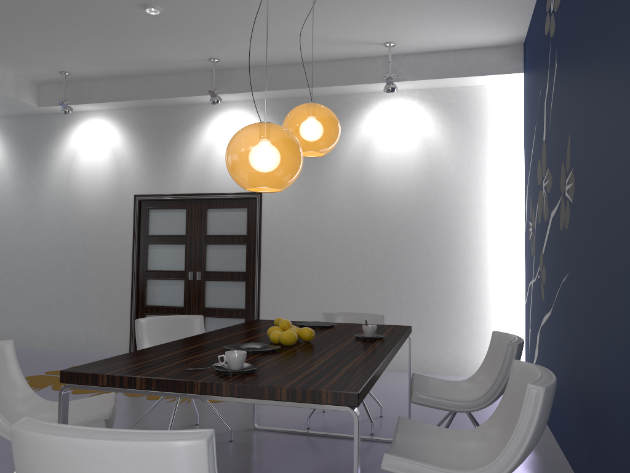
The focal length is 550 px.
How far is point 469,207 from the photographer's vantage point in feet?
19.7

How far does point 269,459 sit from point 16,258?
18.9 ft

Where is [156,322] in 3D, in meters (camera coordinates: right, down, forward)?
(-1.12, 0.61, 3.85)

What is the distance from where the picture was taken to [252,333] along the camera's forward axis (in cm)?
318

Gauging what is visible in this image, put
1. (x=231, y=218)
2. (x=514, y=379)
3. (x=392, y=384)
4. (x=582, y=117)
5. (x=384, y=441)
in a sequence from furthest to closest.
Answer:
(x=231, y=218) → (x=392, y=384) → (x=384, y=441) → (x=582, y=117) → (x=514, y=379)

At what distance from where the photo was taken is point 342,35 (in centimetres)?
550

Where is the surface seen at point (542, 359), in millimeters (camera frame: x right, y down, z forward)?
(1829, 993, 4391)

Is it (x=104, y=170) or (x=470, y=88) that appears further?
(x=104, y=170)

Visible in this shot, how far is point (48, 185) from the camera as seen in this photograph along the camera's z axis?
743 centimetres

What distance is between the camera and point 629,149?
2.16 metres

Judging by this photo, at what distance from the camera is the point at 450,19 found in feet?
16.8

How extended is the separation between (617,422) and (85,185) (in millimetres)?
6752

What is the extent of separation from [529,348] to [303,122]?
134 inches

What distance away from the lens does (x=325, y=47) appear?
19.1 feet

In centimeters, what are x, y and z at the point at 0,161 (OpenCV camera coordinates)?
(-440, -105, 765)

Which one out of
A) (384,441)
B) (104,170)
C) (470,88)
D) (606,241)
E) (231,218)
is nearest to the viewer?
(606,241)

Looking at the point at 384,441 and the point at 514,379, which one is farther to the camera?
the point at 384,441

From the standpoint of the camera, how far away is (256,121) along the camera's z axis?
6.70 metres

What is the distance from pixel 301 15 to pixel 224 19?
73cm

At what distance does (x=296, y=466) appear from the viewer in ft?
10.6

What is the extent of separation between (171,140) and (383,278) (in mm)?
3218

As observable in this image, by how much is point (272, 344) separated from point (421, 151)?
13.1 feet

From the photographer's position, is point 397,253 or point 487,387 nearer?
point 487,387
